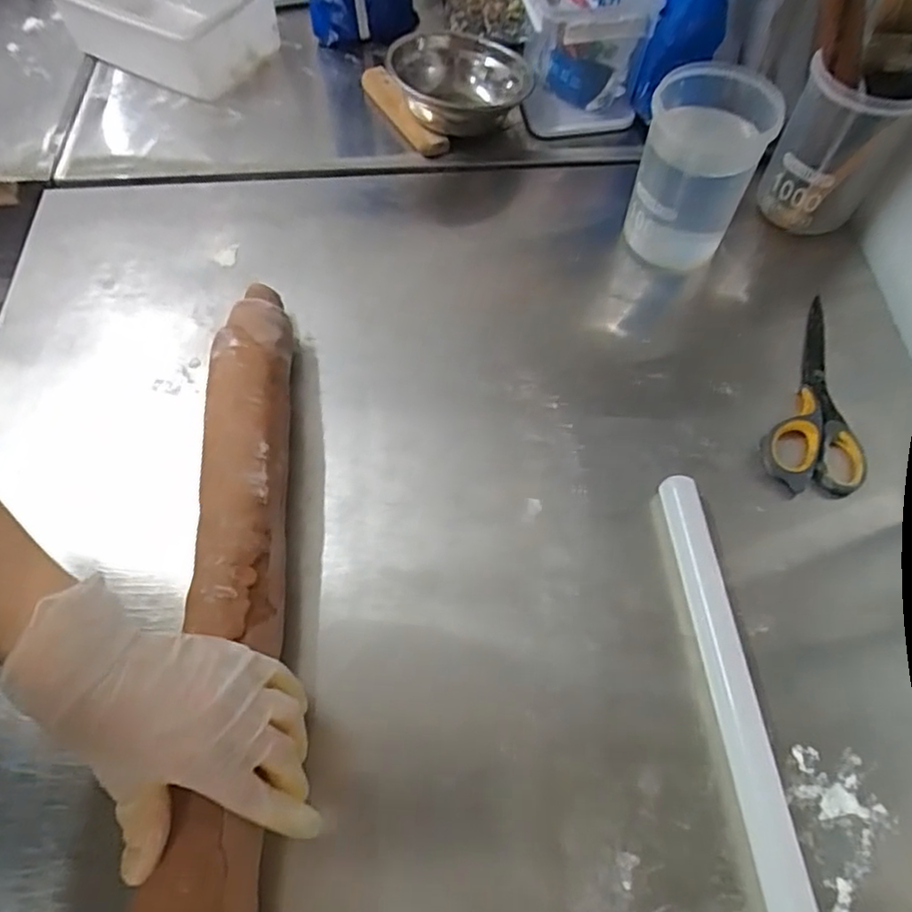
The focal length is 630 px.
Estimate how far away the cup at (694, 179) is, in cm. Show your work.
Endpoints: (742, 67), (639, 258)
Real size: about 18.8 cm
Apparent size = sqrt((742 - 639)^2 + (258 - 67)^2) = 217 px
Depth = focal length * real size / apparent size = 630 * 18.8 / 217 = 54.6 cm
